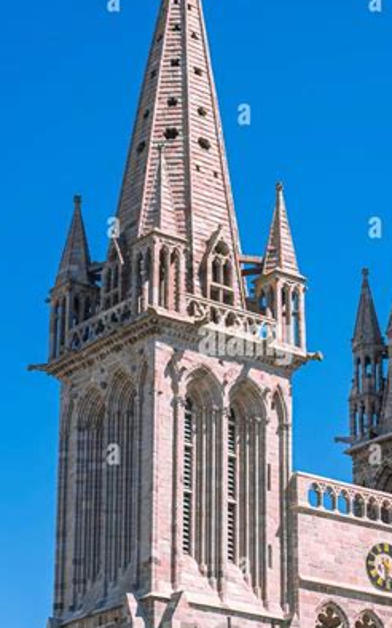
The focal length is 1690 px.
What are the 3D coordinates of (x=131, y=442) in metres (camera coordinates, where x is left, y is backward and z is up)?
(2.05, -53.65, -4.07)

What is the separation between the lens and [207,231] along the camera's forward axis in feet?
187

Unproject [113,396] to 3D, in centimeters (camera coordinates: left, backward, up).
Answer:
(266, -5491, -266)

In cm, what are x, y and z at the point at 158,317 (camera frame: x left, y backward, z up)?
(117, -5291, -13)

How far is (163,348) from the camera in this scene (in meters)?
53.1

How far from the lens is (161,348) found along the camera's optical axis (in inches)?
2090

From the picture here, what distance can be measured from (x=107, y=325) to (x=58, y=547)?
7410 millimetres

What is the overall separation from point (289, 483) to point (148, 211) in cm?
1009

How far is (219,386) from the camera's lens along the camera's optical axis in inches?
2136

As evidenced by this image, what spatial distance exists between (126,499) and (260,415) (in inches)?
217

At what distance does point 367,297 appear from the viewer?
232 feet

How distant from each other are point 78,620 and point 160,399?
733 centimetres

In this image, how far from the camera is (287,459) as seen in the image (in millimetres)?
55693

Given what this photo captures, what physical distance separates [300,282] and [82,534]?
37.8ft

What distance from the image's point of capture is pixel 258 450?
55.0m

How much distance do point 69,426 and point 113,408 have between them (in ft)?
8.33

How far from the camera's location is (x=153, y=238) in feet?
178

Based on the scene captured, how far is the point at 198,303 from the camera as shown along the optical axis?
2159 inches
